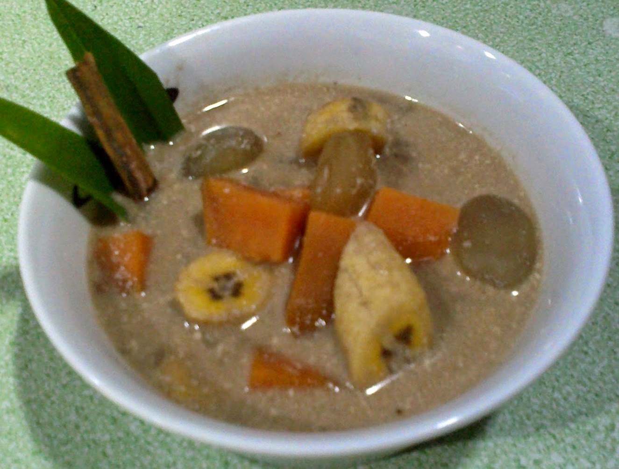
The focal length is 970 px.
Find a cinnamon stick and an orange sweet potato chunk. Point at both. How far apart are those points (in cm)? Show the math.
Cinnamon stick: pixel (111, 129), depth ≈ 29.0 cm
Orange sweet potato chunk: pixel (317, 271), depth ≈ 27.3 cm
Gap across the image ≈ 7.4 cm
Depth gap = 29.0 - 27.3 = 1.7 cm
Straight-line distance = √(gap across the image² + depth gap²) = √(7.4² + 1.7²) = 7.6 cm
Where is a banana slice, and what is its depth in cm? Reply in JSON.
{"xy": [377, 305], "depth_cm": 25.3}
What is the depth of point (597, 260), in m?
0.254
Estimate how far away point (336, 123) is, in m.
0.309
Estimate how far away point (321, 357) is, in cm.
26.9
